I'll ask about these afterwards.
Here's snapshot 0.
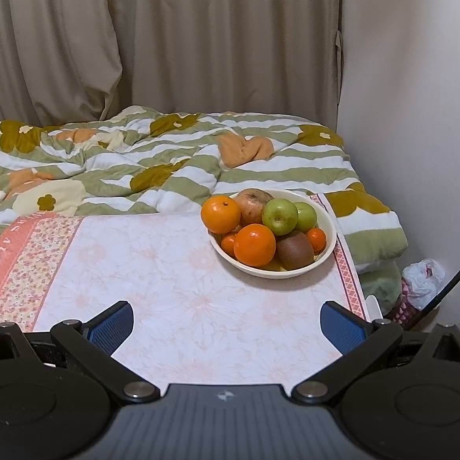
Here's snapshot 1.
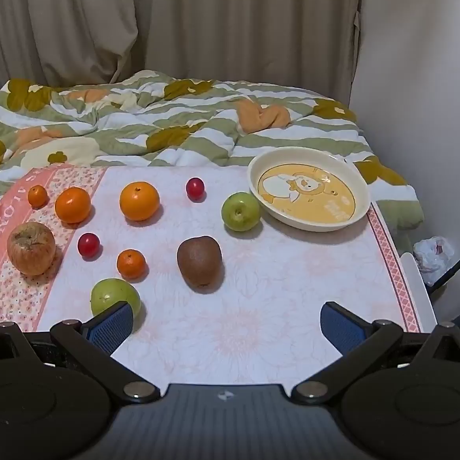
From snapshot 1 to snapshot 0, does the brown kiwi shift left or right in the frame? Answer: right
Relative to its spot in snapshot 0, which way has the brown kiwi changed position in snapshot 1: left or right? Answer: left
